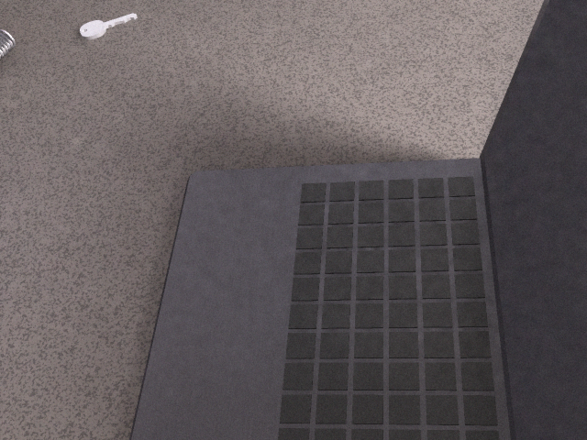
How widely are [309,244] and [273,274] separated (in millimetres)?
30

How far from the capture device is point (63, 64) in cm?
64.5

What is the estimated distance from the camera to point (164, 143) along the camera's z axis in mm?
562

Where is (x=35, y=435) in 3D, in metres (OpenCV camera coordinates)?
(-0.146, 0.122, 0.423)

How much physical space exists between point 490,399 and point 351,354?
3.02 inches

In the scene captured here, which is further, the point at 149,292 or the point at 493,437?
the point at 149,292

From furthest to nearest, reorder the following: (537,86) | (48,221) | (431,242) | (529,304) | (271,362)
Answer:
(48,221) > (431,242) > (271,362) > (537,86) > (529,304)

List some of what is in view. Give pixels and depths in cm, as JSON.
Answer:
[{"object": "key", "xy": [101, 27], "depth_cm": 66.6}]

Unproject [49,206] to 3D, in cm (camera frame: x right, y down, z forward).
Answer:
(-17.5, -1.0, 53.8)

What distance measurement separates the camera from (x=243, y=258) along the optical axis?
0.466m

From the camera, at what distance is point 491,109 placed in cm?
53.3

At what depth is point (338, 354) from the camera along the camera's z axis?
1.353 ft

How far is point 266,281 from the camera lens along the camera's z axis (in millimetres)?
452

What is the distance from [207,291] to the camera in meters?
0.454

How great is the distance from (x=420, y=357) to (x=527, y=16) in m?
0.322

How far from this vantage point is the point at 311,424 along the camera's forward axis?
0.390 m

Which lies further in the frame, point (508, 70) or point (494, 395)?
point (508, 70)

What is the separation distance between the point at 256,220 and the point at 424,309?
12.6 cm
